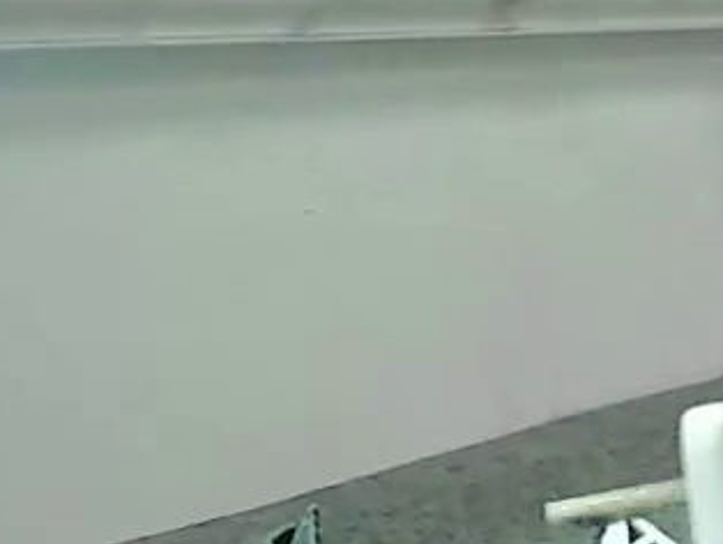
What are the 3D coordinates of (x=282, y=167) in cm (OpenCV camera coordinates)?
(-4.1, -5.3, 54.3)

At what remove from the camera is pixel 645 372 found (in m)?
0.707

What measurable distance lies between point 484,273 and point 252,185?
0.522ft

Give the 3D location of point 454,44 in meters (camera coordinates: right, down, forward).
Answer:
(0.050, -0.121, 0.573)

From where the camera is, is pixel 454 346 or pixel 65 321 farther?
pixel 454 346

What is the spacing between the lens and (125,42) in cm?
46.2

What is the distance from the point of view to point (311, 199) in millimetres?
556

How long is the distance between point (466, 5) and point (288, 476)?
0.876 ft

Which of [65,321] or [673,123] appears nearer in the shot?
[65,321]

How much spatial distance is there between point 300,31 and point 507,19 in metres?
0.123

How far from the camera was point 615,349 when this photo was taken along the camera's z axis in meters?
0.684

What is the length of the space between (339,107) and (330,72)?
0.060ft

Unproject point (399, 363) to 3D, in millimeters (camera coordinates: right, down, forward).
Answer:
(22, 53, 604)

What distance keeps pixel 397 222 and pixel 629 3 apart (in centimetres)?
18.1

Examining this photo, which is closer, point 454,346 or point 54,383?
point 54,383

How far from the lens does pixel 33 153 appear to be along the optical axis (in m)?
0.473

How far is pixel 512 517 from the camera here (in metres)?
0.585

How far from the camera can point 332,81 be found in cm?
54.3

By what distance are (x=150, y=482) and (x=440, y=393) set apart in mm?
184

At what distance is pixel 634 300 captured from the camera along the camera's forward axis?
0.685m

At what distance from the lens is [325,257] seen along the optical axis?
56.8 cm
